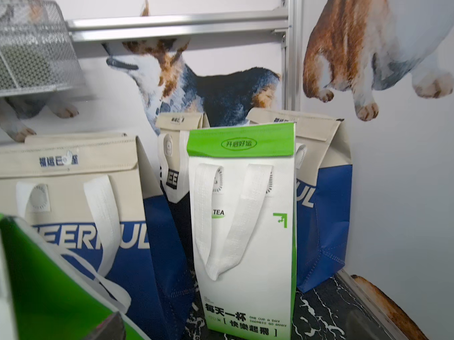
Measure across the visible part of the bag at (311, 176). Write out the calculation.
Actual size ~ 27.0 cm
Edges: (292, 111), (339, 269)
Apparent size = sqrt((339 - 292)**2 + (269 - 111)**2) = 165 px
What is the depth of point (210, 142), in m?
0.246
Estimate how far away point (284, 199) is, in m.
0.234
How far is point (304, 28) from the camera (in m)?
0.470
